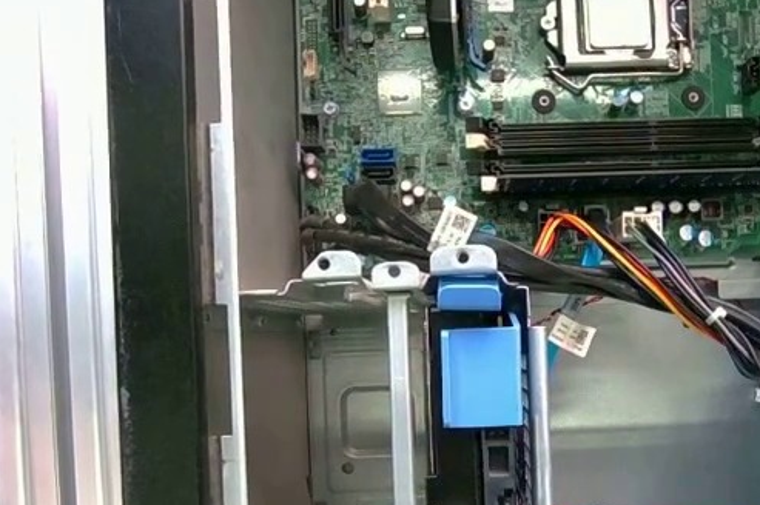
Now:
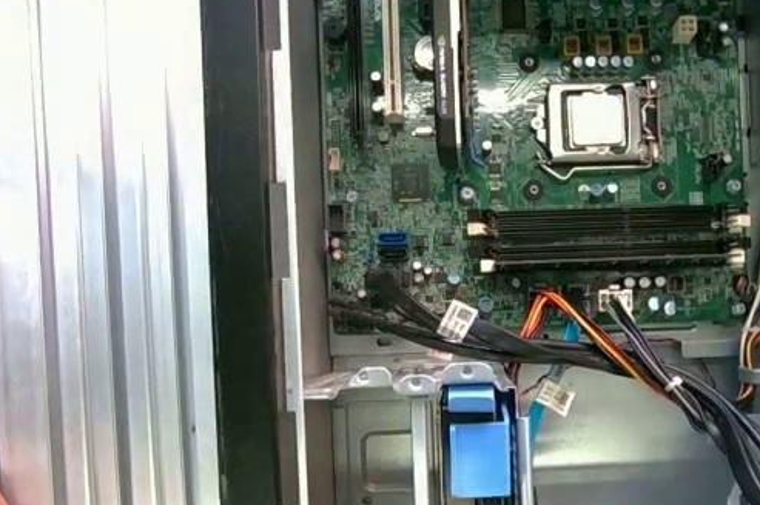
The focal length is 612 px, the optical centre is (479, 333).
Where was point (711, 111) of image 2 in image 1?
[751, 10]
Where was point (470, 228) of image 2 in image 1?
[469, 140]
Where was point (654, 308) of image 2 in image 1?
[686, 238]
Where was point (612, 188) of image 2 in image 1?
[636, 98]
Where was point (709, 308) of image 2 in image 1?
[750, 241]
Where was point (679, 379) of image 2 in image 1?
[722, 310]
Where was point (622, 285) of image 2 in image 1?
[648, 208]
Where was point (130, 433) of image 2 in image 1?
[71, 390]
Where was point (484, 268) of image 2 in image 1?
[486, 188]
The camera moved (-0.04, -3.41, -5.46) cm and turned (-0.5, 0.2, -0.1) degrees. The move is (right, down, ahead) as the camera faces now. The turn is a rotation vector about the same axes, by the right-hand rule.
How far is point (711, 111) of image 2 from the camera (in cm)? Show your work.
Same point in image 1: (751, 10)
Lens distortion: small
Without the rotation = (751, 10) rotated by (0.5, -0.2, 0.1) degrees = (750, 4)
Shift in y = 4 - 111 = -107 px
Pixels from centre = 4 - 333 = -329 px
Depth = (focal length * move down - pixels from centre * move ahead) / shift = (612 * (-3.41) - (-329) * (-5.46)) / (-107) = (-2086.92 - 1796.34) / (-107) = -3883.26 / (-107) = 36.3 cm
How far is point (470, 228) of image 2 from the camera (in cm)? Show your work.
Same point in image 1: (469, 140)
Lens distortion: small
Without the rotation = (469, 140) rotated by (0.5, -0.2, 0.1) degrees = (467, 134)
Shift in y = 134 - 228 = -94 px
Pixels from centre = 134 - 333 = -199 px
Depth = (focal length * move down - pixels from centre * move ahead) / shift = (612 * (-3.41) - (-199) * (-5.46)) / (-94) = (-2086.92 - 1086.54) / (-94) = -3173.46 / (-94) = 33.8 cm
